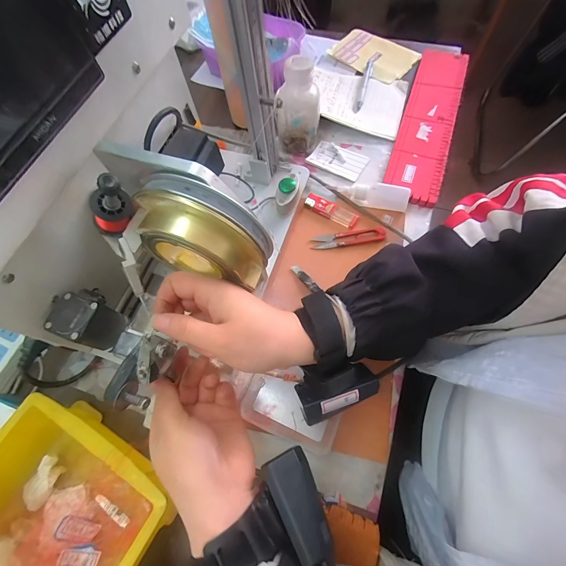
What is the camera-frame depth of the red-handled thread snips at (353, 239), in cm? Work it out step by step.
Edges: (313, 245), (386, 234)
True span parallel to the image plane ≈ 10.4 cm
Span in the image = sqrt((386 - 313)^2 + (245 - 234)^2) = 74 px
Focal length ≈ 300 px
Distance = focal length * true span / span in the image = 300 * 10.4 / 74 = 42.2 cm
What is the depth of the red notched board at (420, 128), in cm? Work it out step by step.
Edges: (454, 52), (411, 202)
True span parallel to the image plane ≈ 25.4 cm
Span in the image = sqrt((454 - 411)^2 + (202 - 52)^2) = 156 px
Distance = focal length * true span / span in the image = 300 * 25.4 / 156 = 48.8 cm
